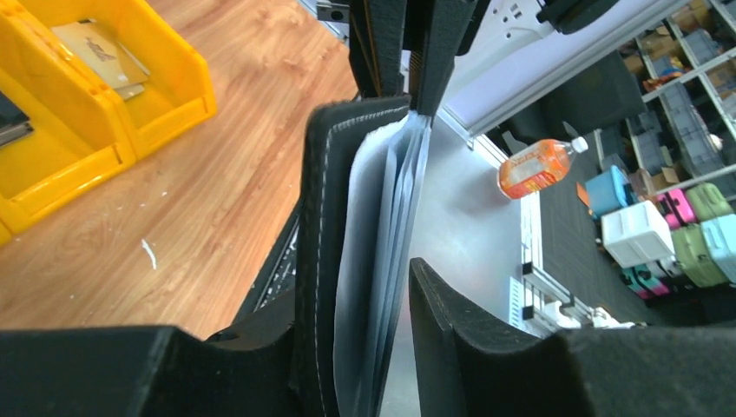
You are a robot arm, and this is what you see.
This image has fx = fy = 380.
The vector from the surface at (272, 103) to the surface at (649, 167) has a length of 4.76 m.
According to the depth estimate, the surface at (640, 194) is 3.93 m from the camera.
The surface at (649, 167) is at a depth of 4.09 m.
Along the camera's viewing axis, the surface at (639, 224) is 3.30 m out.
